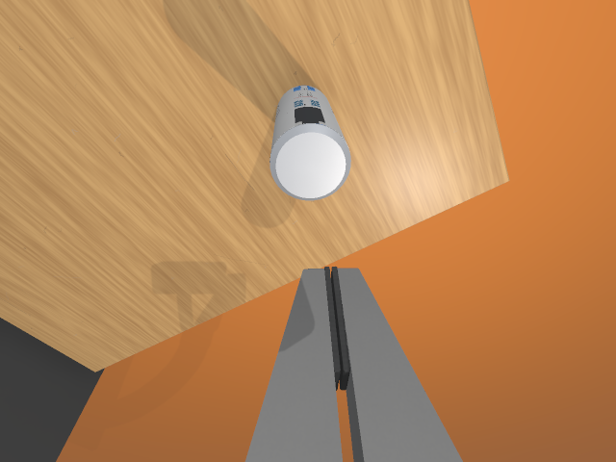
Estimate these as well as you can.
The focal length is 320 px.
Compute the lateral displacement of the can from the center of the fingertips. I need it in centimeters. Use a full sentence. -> Taken left-right from the claw, the can is located 0.4cm to the left.
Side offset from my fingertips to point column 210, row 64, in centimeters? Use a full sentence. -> The lateral shift required before the jaws line up with point column 210, row 64 is 8.9cm to the left.
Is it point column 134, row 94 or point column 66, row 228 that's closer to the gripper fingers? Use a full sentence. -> Given point column 134, row 94 and point column 66, row 228, the closer one to the gripper is point column 134, row 94.
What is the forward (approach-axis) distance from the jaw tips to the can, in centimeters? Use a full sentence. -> The axial distance from the jaws to the can is 11.0cm.
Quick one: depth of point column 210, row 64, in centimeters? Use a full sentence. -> Measured from the camera, point column 210, row 64 is 28.8cm away.
